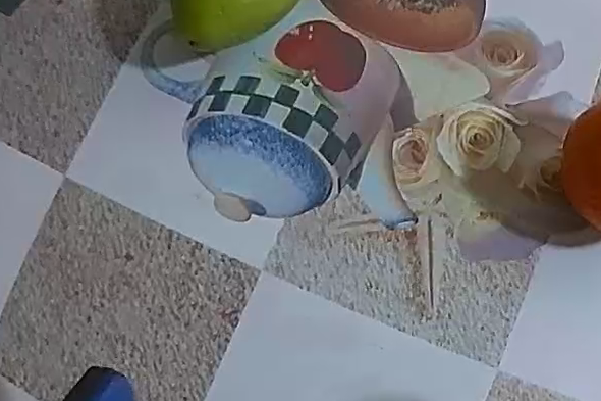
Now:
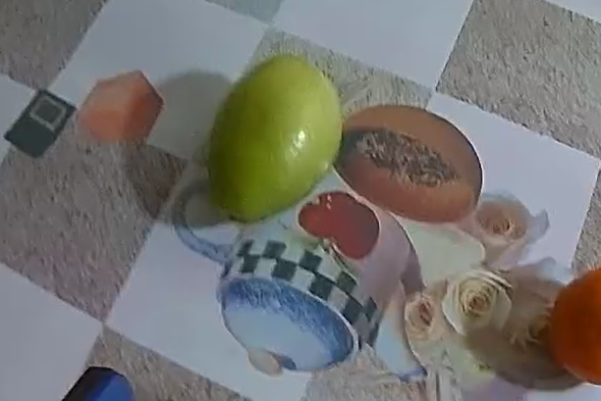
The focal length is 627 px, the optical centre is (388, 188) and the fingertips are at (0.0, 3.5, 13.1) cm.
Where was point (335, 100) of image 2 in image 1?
out of view
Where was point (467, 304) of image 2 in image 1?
[466, 141]
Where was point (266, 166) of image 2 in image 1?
out of view
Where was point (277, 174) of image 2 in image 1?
out of view
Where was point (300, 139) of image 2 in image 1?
out of view
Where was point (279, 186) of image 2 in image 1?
[241, 3]
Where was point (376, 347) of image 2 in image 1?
[358, 189]
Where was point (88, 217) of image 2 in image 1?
[55, 67]
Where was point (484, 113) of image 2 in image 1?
out of view
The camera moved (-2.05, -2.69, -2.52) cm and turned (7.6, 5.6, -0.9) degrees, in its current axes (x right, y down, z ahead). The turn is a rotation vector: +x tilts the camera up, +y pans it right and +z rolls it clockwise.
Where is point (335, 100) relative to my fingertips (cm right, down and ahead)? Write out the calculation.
Match in image 1: out of view, so can't triangulate
Estimated depth ≈ 19.2 cm
Right of the camera = (x − centre x) × depth ÷ focal length = (335 − 388) × 19.2 ÷ 627 = -1.6 cm
Down from the camera = (y − centre y) × depth ÷ focal length = (100 − 188) × 19.2 ÷ 627 = -2.7 cm
From the fingertips = (right, down, depth) − fingertips = (-1.6, -2.7, 19.2) − (0.0, 3.5, 13.1) = (-1.6, -6.2, 6.1) cm
Is that point where the fingertips would close? no
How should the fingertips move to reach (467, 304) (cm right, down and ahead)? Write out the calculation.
Match in image 1: (466, 141)
Lens distortion: small
Without the rotation = (466, 141) rotated by (-7.6, -5.6, 0.9) degrees = (404, 225)
Shift in y = 225 − 304 = -79 px
Pixels from centre = 225 − 188 = 37 px
Depth = (focal length × move down − pixels from centre × move ahead) ÷ shift = (627 × (-2.69) − 37 × (-2.52)) ÷ (-79) = (-1686.63 − (-93.24)) ÷ (-79) = -1593.39 ÷ (-79) = 20.2 cm
Right of the camera = (x − centre x) × depth ÷ focal length = (467 − 388) × 20.2 ÷ 627 = 2.5 cm
Down from the camera = (y − centre y) × depth ÷ focal length = (304 − 188) × 20.2 ÷ 627 = 3.7 cm
From the fingertips = (right, down, depth) − fingertips = (2.5, 3.7, 20.2) − (0.0, 3.5, 13.1) = (2.5, 0.2, 7.1) cm
Is that point where the fingertips would close? no
